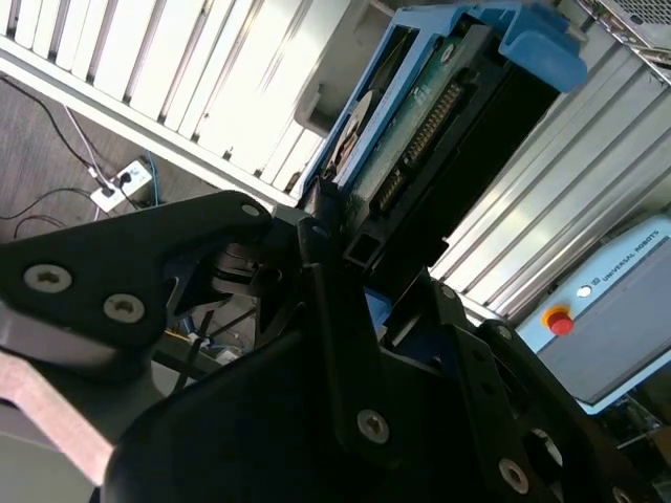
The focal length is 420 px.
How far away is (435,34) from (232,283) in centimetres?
9.6

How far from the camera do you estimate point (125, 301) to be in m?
0.070

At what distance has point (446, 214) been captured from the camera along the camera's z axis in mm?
112

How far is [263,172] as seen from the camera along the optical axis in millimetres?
490

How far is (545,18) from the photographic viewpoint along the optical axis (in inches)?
3.66

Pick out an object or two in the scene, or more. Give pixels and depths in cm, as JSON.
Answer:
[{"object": "blue bracket", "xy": [540, 46], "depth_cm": 8.9}, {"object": "disk", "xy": [418, 127], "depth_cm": 10.9}]

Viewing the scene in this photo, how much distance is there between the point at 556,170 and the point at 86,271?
51.7 cm

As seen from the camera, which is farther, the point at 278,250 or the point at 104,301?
the point at 278,250

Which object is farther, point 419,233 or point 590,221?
point 590,221

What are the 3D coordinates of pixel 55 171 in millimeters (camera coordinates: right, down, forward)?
(-944, -266, 1396)

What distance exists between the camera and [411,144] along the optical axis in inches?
4.33

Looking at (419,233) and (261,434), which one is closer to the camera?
(261,434)

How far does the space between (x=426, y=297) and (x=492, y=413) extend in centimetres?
4.6

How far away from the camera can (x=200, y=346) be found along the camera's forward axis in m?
1.274

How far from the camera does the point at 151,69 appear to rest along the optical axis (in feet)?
1.415

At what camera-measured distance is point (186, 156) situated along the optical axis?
48.0 centimetres

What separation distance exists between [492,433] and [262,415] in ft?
0.139

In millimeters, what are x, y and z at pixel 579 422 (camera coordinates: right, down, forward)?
(56, 39, 93)
